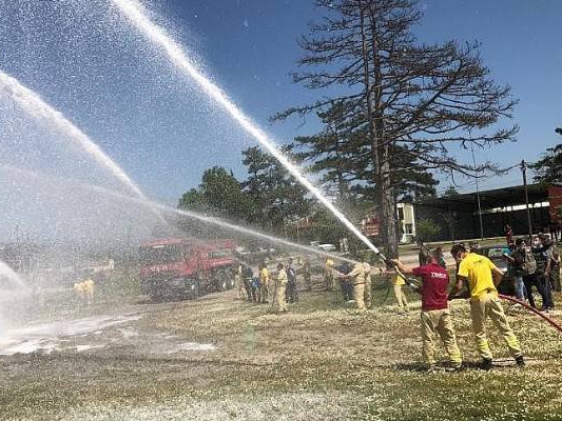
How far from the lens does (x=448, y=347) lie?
959cm

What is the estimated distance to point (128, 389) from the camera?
32.3 ft

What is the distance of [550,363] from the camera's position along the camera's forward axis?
9.56 meters

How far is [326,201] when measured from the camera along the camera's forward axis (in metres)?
24.5

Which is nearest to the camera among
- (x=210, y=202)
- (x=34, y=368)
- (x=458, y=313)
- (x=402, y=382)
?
(x=402, y=382)

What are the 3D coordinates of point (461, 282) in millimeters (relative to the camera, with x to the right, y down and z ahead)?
(3280, 1317, 9960)

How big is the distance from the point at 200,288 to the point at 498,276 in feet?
72.3

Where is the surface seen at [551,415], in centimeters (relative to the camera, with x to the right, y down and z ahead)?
(340, 258, 692)

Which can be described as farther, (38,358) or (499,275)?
(38,358)

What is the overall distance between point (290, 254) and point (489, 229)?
52954 mm

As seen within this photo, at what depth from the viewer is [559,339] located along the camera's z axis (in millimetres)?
11436

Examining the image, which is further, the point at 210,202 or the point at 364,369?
the point at 210,202

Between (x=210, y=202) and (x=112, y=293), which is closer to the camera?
(x=112, y=293)

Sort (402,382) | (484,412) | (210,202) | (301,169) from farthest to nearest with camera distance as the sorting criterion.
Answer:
(210,202), (301,169), (402,382), (484,412)

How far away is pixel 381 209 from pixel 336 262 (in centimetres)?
392

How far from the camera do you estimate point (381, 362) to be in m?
10.8

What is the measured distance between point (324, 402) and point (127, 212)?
27715 mm

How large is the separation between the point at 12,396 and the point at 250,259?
1262 inches

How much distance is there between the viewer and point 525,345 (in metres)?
11.2

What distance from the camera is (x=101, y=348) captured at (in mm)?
15092

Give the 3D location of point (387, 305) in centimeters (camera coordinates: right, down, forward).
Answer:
(374, 336, 1913)

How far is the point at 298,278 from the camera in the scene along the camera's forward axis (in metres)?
38.7

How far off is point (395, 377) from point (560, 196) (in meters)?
49.8
